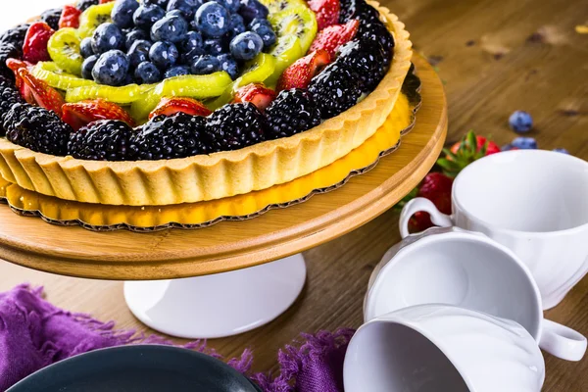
**Question:** Compute the real length of the white teacup at (465, 284).
**Answer:** Looks like 9.3 centimeters.

**Question:** Can I get the width of the blueberry at (111, 68)?
**Answer:** I'd put it at 1.8 centimeters.

**Question:** Compute the depth of the blackberry at (170, 137) in camera coordinates.
**Answer:** Close to 46.2 centimeters.

**Question:** Estimate how far from the lens the blueberry at (111, 68) is.
**Answer:** Approximately 50.0 centimeters.

**Question:** Quick question, how long is the white pedestal base?
**Answer:** 8.6 centimeters.

